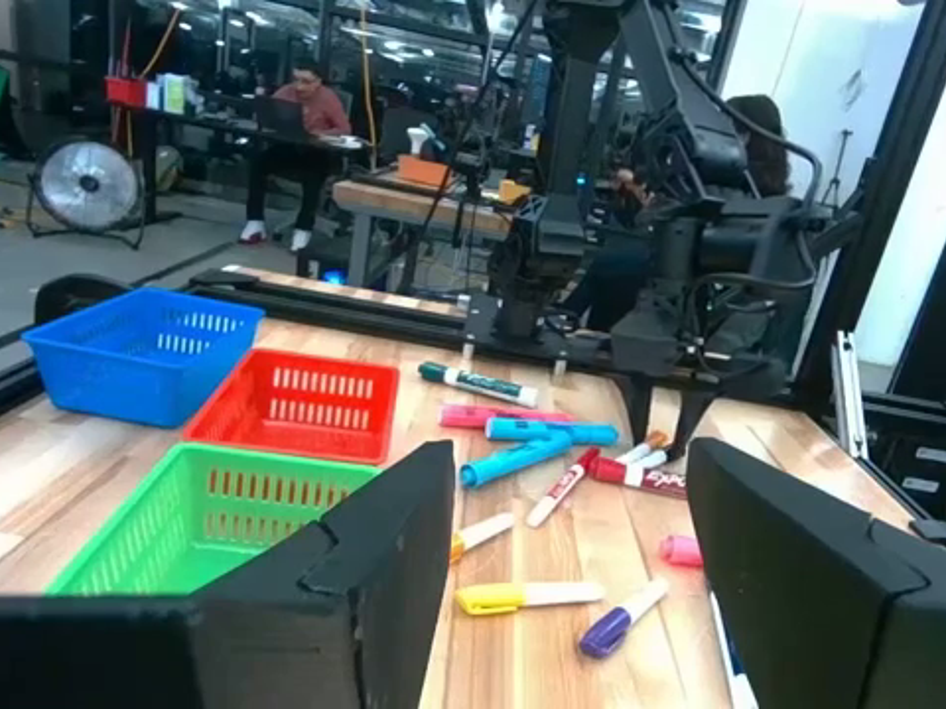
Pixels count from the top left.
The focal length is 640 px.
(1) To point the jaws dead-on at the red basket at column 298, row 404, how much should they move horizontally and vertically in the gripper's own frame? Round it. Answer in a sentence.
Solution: The sideways and vertical offset from the gripper's axis to the red basket at column 298, row 404 is 7 inches to the left and 6 inches down.
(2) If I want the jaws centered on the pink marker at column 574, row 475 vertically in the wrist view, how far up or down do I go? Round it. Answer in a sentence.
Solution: The gripper's vertical error to the pink marker at column 574, row 475, expressed in its own frame, is 8 inches down.
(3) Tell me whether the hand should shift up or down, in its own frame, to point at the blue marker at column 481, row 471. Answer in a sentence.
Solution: In the end effector's frame, the vertical direction toward the blue marker at column 481, row 471 is down.
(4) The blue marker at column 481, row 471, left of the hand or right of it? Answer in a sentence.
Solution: With the gripper as reference, the blue marker at column 481, row 471 sits to the left.
